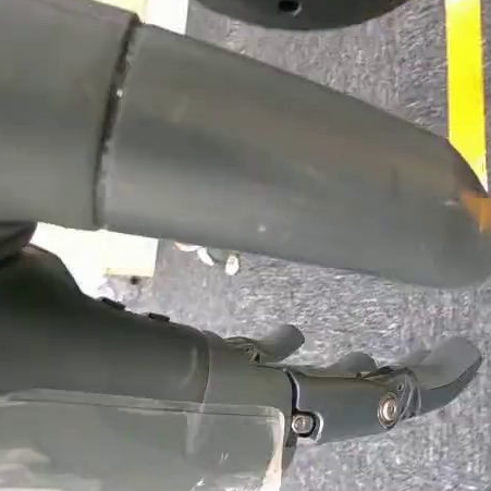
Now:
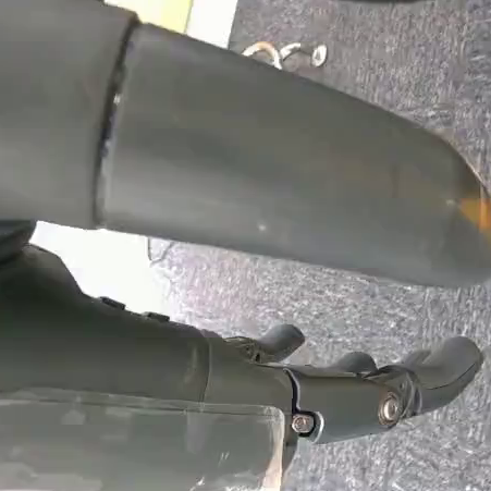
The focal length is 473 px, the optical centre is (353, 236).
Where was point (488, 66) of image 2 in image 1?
[424, 110]
